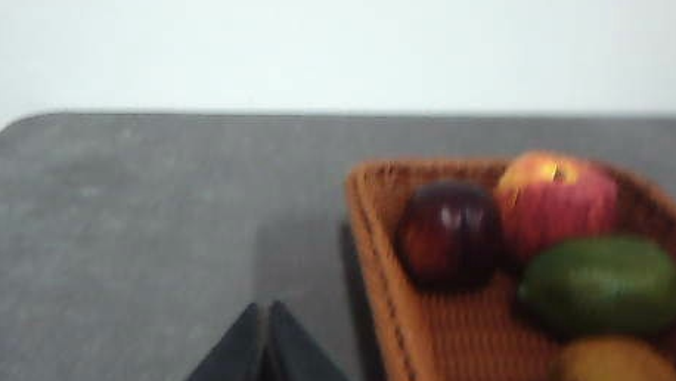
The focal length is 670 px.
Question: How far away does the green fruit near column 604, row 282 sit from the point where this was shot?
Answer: 0.339 metres.

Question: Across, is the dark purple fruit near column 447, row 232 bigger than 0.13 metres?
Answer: No.

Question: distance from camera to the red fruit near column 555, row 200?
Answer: 0.386 metres.

